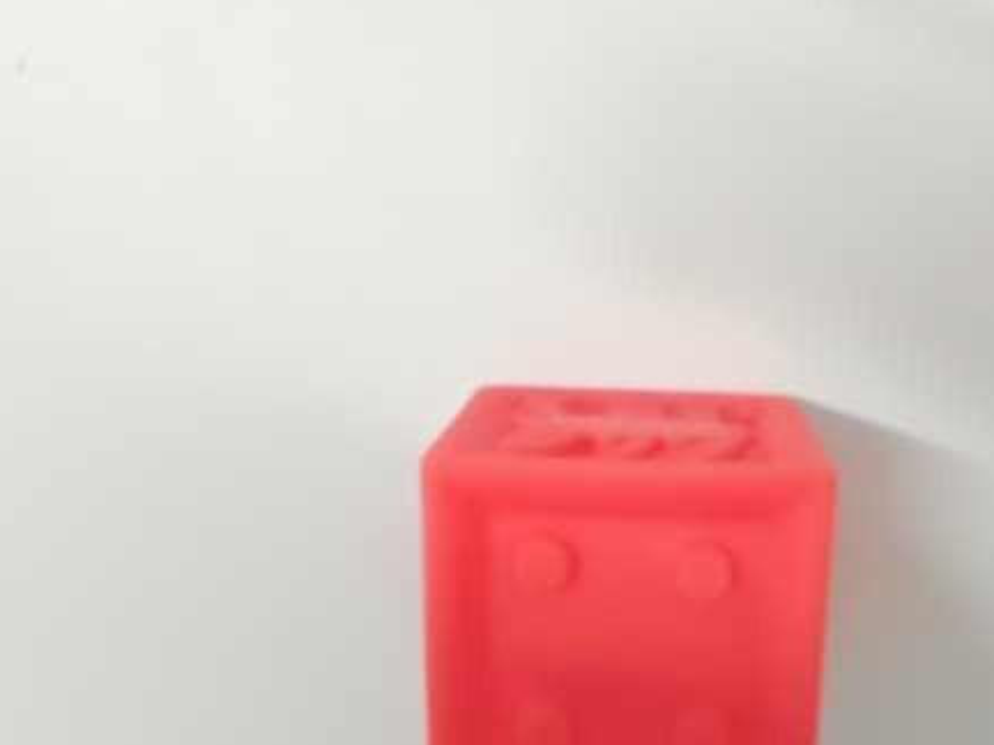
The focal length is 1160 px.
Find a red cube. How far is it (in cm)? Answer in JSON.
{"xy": [627, 546], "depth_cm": 15.4}
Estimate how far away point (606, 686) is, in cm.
15.9
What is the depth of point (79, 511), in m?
0.205
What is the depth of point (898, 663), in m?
0.213
